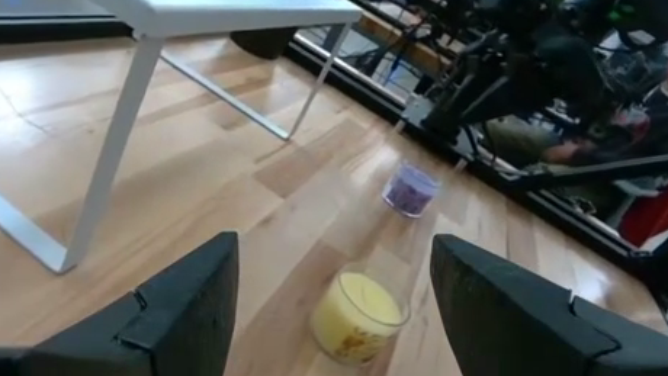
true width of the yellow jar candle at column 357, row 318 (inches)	2
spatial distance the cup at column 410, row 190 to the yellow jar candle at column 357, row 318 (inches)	10
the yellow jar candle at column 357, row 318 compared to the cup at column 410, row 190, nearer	yellow jar candle
